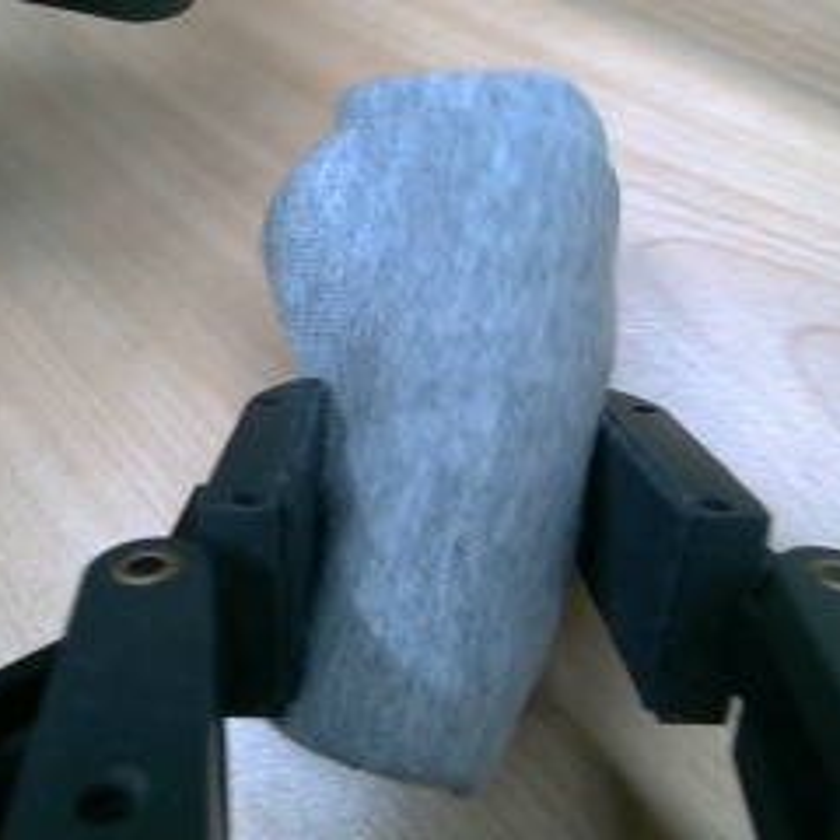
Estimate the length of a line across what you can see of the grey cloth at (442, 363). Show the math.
Physical span ≈ 7.9 cm
Endpoints: (442, 75), (442, 785)
Span in the image = 785 − 75 = 710 px
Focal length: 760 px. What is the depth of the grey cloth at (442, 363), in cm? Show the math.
Depth = focal length × physical span ÷ span in the image = 760 × 7.9 ÷ 710 = 8.5 cm
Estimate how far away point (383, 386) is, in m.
0.083
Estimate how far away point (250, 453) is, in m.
0.080
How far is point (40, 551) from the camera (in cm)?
13.7
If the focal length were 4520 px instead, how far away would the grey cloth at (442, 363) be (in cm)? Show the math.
Depth = focal length × physical span ÷ span in the image = 4520 × 7.9 ÷ 710 = 50.3 cm
